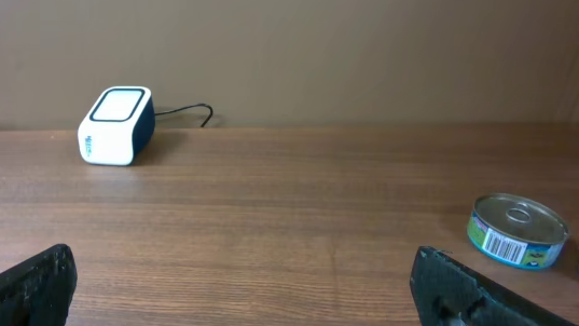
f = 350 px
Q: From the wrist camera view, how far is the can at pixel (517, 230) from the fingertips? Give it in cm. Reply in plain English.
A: Distance from the fingertips to the can at pixel (517, 230): 35.2 cm.
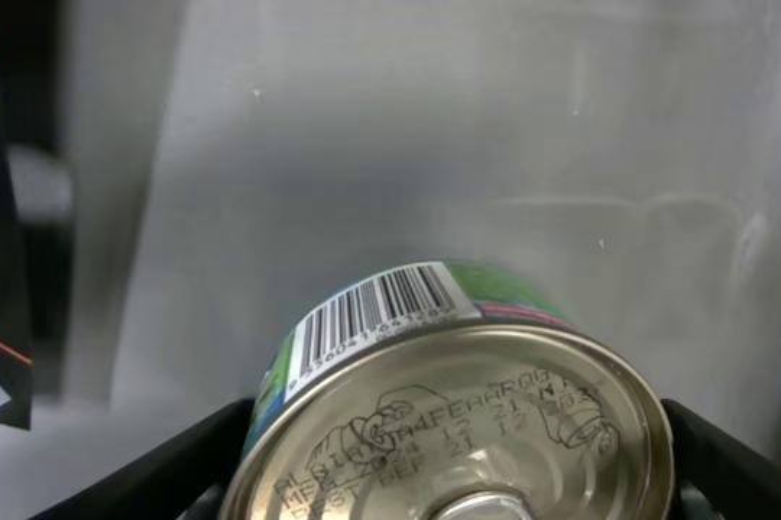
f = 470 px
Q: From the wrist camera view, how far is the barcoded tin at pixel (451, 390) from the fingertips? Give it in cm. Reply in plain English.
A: Distance from the fingertips to the barcoded tin at pixel (451, 390): 3.3 cm.
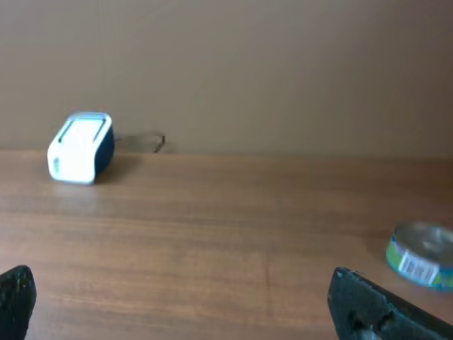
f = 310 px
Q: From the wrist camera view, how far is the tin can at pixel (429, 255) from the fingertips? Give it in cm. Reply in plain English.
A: Distance from the fingertips to the tin can at pixel (429, 255): 35.7 cm.
